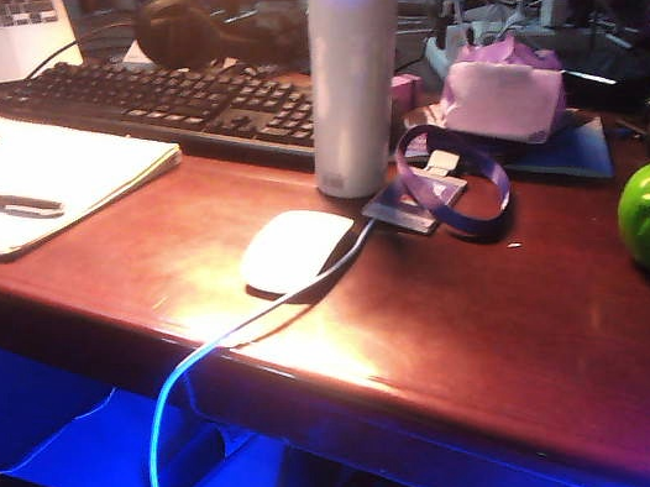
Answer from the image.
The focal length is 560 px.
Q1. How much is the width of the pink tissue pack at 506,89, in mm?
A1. 110mm

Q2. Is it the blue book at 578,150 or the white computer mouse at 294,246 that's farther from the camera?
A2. the blue book

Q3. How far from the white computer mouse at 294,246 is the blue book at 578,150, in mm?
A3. 322mm

